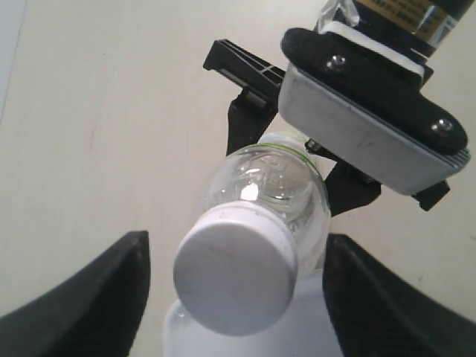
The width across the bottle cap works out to 1.5 in.
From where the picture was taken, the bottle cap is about 4.4 in away.
